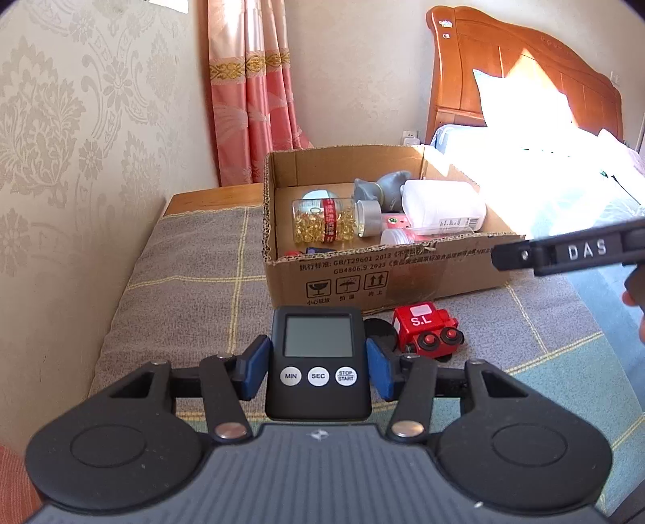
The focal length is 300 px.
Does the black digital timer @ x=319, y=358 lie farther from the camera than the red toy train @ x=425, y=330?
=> no
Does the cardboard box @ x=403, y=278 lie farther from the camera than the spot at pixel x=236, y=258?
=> no
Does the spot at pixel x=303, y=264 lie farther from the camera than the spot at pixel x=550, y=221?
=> no
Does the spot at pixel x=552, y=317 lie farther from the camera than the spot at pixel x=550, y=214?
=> no
